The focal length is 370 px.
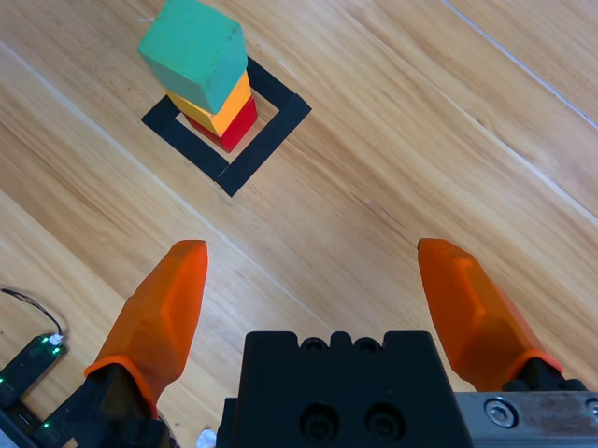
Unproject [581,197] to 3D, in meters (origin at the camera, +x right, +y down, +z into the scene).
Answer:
(0.246, -0.030, 0.314)

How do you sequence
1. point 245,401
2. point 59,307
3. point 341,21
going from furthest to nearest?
point 341,21, point 59,307, point 245,401

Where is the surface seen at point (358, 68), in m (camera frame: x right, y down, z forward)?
(0.052, -0.142, 0.317)

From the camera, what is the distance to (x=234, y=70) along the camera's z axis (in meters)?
0.210

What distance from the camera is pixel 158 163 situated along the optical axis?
30.5 cm

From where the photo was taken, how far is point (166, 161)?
1.003 feet

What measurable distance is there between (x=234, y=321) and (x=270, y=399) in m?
0.234

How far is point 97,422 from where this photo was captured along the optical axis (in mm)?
68

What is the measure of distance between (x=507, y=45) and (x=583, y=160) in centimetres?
12.1

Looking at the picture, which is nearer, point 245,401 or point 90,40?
point 245,401

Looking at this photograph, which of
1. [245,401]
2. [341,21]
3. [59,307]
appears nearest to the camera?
[245,401]

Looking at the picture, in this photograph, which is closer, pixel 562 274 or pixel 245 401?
pixel 245 401

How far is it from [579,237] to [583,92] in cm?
12.9

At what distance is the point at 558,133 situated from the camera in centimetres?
31.8

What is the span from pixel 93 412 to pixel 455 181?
1.012ft

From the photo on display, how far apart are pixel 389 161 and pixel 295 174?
0.264 ft

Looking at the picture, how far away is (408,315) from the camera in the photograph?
11.88 inches

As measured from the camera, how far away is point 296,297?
0.300 m

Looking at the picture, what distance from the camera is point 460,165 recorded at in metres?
0.313

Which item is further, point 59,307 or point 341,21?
point 341,21

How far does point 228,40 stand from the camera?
189 millimetres

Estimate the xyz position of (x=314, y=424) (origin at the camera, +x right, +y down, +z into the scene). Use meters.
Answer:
(0.003, 0.037, 0.070)

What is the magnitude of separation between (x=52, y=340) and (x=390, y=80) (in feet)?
1.141
